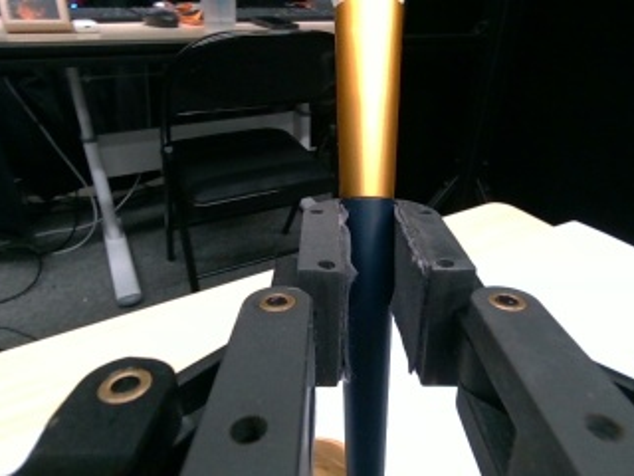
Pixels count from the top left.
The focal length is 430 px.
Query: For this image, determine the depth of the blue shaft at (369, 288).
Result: The camera is separated from the blue shaft at (369, 288) by 9.5 cm.
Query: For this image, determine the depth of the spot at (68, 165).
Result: The camera is separated from the spot at (68, 165) by 153.3 cm.
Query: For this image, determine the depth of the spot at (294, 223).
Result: The camera is separated from the spot at (294, 223) by 168.9 cm.
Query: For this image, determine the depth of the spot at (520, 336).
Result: The camera is separated from the spot at (520, 336) by 6.2 cm.
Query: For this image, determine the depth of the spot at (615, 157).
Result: The camera is separated from the spot at (615, 157) by 87.8 cm.
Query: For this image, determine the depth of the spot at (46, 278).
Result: The camera is separated from the spot at (46, 278) by 140.1 cm.
